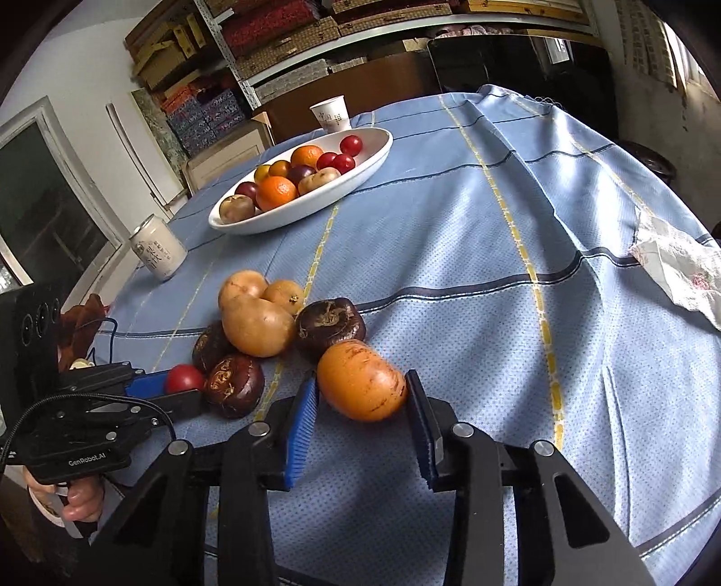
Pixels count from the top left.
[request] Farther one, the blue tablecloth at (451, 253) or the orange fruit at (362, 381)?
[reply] The blue tablecloth sits farther back.
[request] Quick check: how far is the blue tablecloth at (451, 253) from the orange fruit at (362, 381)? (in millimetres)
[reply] 117 millimetres or so.
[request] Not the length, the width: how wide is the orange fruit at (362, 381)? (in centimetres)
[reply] It's about 3.9 centimetres across.
